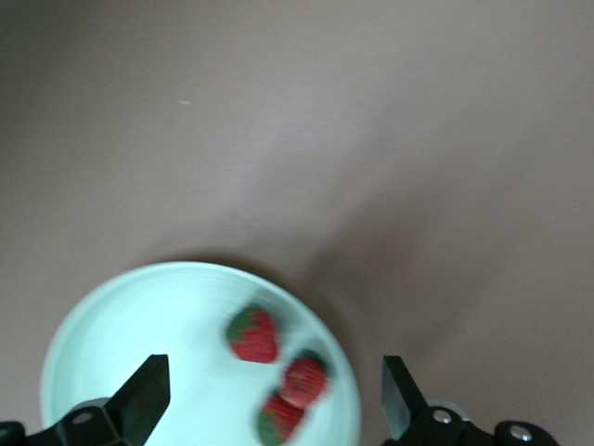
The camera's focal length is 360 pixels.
would 9 centimeters of forward travel leave the gripper short of the pale mint-green plate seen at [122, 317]
Yes or no?
no

need to line the fingers up with the pale mint-green plate, which way, left or right?
left

